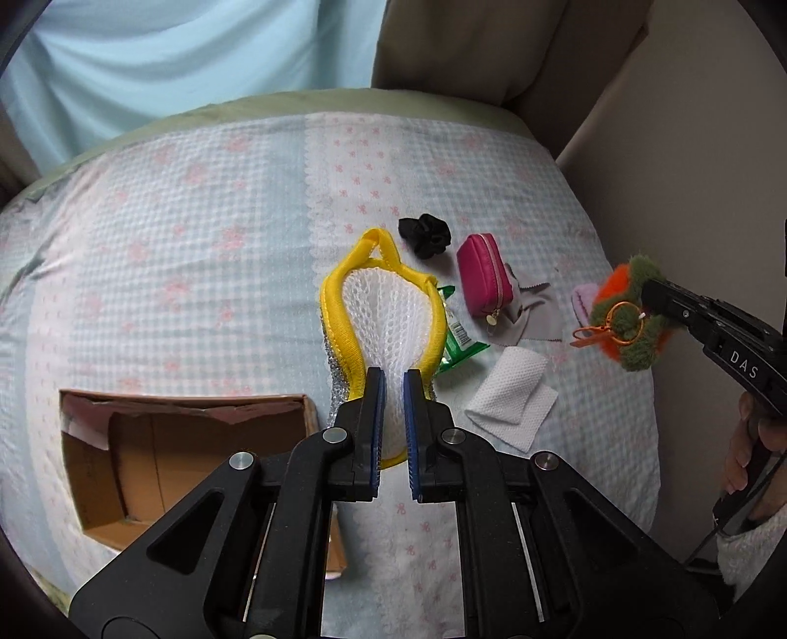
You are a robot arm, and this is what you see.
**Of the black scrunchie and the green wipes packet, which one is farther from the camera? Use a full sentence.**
Comparing how far the green wipes packet and the black scrunchie are from the camera, the farther is the black scrunchie.

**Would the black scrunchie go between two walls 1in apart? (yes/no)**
No

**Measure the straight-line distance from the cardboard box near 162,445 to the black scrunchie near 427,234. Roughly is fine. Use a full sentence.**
The cardboard box near 162,445 and the black scrunchie near 427,234 sit about 17in from each other.

